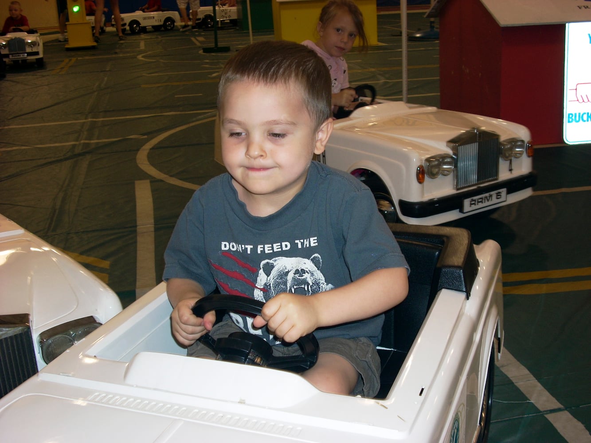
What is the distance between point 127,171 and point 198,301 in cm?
403

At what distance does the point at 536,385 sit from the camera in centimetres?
207

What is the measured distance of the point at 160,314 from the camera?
1.49 meters

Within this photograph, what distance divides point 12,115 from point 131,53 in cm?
581

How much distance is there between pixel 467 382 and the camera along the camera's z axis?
1301 millimetres

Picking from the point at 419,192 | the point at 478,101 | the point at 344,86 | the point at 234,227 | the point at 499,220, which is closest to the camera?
the point at 234,227

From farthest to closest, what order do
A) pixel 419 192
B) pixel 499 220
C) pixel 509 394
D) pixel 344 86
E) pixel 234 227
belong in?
pixel 344 86 → pixel 499 220 → pixel 419 192 → pixel 509 394 → pixel 234 227

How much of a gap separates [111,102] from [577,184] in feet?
20.0

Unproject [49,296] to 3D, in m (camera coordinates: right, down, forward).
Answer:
(-0.66, 0.20, 1.55)

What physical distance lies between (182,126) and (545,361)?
508cm

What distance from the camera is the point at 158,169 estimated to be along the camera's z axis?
5023 mm

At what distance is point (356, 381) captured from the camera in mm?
1387

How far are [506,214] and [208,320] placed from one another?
2.85 m

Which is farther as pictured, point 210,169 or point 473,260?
point 210,169

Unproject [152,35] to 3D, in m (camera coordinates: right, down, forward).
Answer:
(-4.11, -5.34, 16.64)

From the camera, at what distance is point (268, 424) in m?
0.97

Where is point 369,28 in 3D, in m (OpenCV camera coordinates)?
(1.54, -4.00, 11.97)

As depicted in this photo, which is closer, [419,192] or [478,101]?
[419,192]

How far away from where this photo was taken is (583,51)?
183 inches

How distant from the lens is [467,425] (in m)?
1.38

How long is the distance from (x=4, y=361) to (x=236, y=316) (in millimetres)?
568

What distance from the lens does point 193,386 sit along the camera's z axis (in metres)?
1.06

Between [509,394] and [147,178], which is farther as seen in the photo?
[147,178]
